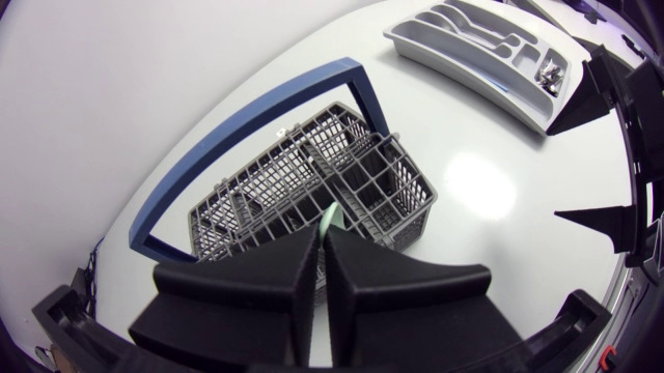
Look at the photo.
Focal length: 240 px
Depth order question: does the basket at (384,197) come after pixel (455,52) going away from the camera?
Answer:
No
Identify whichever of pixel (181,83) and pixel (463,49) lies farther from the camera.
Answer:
Pixel (181,83)
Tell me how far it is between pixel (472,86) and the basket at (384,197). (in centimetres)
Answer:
~30 centimeters
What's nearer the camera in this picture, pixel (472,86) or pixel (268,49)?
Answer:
Pixel (472,86)
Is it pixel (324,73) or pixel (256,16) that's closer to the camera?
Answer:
Pixel (324,73)
